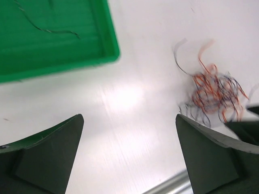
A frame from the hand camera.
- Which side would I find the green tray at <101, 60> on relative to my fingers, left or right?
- Left.
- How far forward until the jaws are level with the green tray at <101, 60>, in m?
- 0.175 metres.
